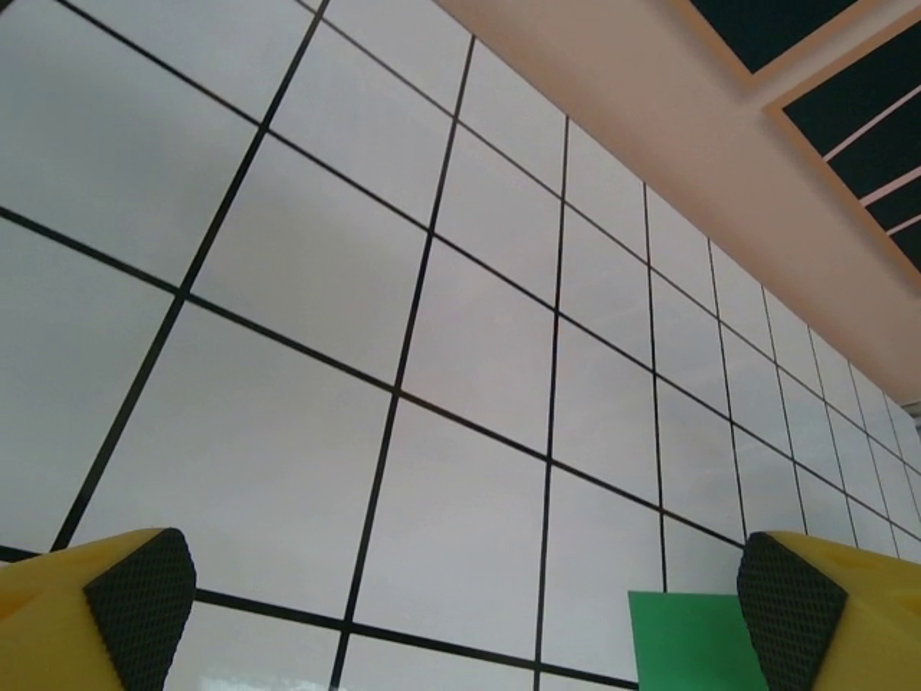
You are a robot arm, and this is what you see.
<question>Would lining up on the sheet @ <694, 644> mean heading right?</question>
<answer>yes</answer>
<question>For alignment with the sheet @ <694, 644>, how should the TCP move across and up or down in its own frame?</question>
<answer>right 133 mm; down 222 mm</answer>
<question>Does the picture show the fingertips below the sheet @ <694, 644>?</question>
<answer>no</answer>
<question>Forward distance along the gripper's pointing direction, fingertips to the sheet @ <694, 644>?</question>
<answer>146 mm</answer>
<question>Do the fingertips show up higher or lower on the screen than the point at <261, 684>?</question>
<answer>higher</answer>
